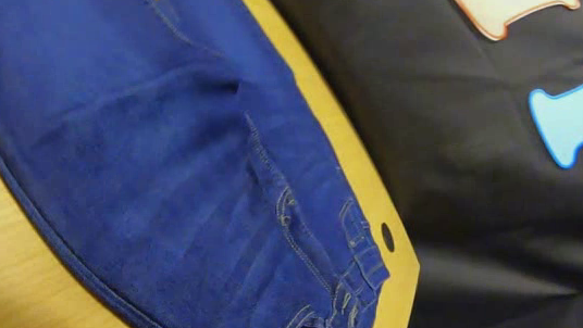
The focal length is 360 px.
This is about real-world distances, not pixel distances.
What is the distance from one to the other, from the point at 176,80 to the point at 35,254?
167 mm

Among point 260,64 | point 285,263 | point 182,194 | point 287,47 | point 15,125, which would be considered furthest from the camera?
point 287,47

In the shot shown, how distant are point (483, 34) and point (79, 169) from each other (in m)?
0.619

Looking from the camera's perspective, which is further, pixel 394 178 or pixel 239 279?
pixel 394 178

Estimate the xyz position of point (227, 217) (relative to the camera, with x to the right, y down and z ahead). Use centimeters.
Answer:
(-4.4, 4.2, 23.6)

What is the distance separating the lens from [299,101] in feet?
1.539

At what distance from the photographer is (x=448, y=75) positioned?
0.549m

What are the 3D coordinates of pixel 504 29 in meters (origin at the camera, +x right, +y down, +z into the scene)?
(0.372, -0.277, 0.474)

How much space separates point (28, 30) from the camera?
0.162 m

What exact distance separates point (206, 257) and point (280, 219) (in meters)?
0.098

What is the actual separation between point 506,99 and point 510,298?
20.73 inches

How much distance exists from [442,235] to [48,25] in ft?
2.524

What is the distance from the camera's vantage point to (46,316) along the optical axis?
11.0cm

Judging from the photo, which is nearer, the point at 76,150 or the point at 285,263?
the point at 76,150

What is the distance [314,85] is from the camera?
1.941 ft

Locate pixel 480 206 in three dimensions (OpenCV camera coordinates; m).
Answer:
(0.379, 0.081, 0.613)

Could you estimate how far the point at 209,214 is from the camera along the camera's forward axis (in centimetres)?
22.2

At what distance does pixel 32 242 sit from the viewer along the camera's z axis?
12.3cm

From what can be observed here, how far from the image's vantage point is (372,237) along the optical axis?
469 mm

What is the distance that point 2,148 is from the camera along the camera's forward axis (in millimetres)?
126

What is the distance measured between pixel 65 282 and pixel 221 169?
14.7cm

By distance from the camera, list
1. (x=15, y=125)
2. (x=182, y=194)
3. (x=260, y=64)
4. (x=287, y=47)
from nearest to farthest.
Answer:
(x=15, y=125) → (x=182, y=194) → (x=260, y=64) → (x=287, y=47)

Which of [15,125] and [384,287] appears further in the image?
[384,287]
